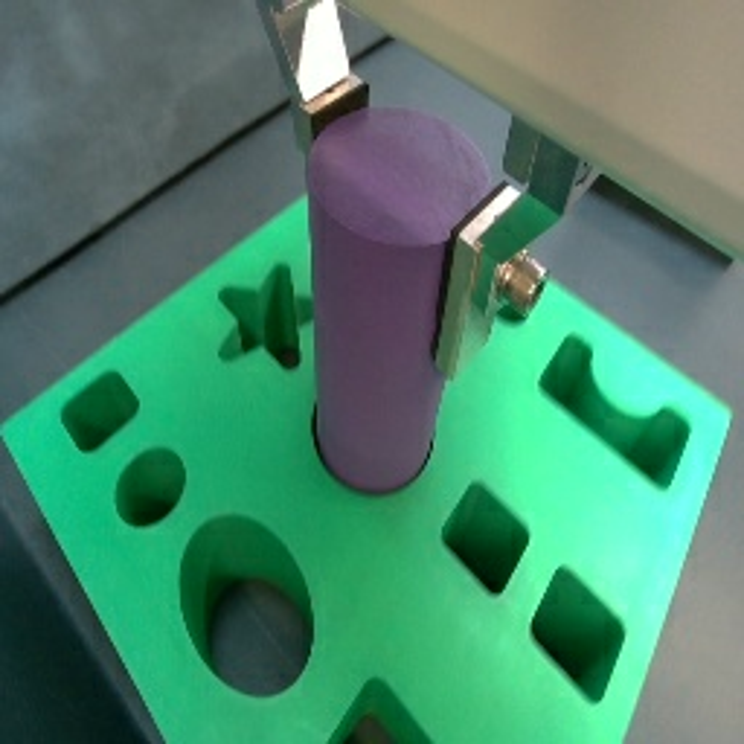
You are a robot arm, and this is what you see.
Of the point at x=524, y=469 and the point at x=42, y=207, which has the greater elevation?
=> point at x=524, y=469
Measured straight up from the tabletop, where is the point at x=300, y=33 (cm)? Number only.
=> 15.9
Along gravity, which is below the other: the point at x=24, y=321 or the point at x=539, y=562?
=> point at x=24, y=321
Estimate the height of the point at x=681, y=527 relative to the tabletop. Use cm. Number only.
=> 4.9
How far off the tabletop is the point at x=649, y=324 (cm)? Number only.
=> 0.0
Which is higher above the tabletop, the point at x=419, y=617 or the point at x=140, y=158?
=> point at x=419, y=617
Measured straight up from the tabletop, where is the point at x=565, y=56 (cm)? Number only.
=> 18.6
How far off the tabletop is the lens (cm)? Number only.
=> 21.1
